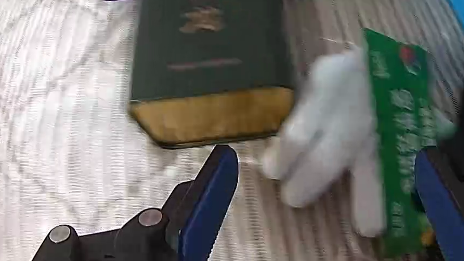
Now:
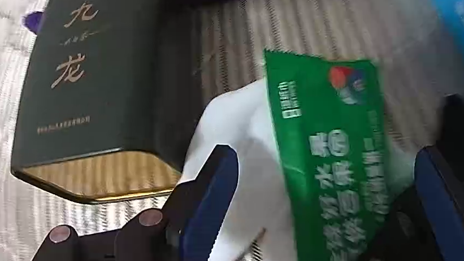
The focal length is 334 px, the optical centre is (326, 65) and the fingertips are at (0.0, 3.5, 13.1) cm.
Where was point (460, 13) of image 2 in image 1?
out of view
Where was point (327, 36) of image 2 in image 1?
[380, 27]
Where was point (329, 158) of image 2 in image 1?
[401, 109]
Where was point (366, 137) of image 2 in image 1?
[422, 98]
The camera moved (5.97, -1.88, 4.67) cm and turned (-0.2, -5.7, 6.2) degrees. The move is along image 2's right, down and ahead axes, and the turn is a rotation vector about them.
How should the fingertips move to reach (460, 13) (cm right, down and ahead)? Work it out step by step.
Same point in image 1: out of view, so can't triangulate
Depth by eye ≈ 17.0 cm
Right of the camera ≈ 7.3 cm
Down from the camera ≈ -2.9 cm
From the fingertips = (right, down, depth) - fingertips = (7.3, -2.9, 17.0) - (0.0, 3.5, 13.1) = (7.3, -6.4, 3.9) cm
Would the fingertips close on that exact spot? no
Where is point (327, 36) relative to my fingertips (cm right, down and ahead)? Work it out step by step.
Same point in image 1: (380, 27)
Lens distortion: small
Without the rotation = (380, 27) rotated by (0.2, 5.7, -6.2) degrees = (410, 17)
Disparity in x = 410 - 327 = 83 px
Pixels from centre = 410 - 326 = 84 px
Depth = (focal length × move right - pixels from centre × move ahead) / disparity = (334 × 5.97 - 84 × 4.67) / 83 = (1993.98 - 392.28) / 83 = 1601.7 / 83 = 19.3 cm
Right of the camera = (x - centre x) × depth / focal length = (327 - 326) × 19.3 / 334 = 0.1 cm
Down from the camera = (y - centre y) × depth / focal length = (36 - 65) × 19.3 / 334 = -1.7 cm
From the fingertips = (right, down, depth) - fingertips = (0.1, -1.7, 19.3) - (0.0, 3.5, 13.1) = (0.1, -5.2, 6.2) cm
Would the fingertips close on that exact spot? no
